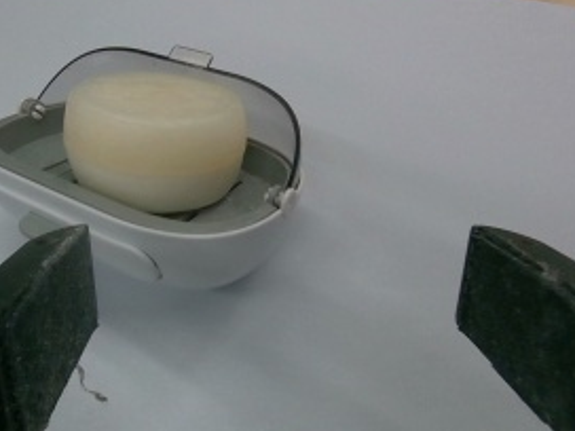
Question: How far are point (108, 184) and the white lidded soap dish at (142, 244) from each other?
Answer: ~2.7 centimeters

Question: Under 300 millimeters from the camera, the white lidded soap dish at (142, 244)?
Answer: yes

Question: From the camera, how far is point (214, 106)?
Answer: ~15.7 centimeters

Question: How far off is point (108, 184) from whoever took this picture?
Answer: ~14.9 centimeters

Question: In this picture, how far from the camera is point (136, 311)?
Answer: ~18.6 centimeters

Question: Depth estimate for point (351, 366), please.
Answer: ~16.9 centimeters

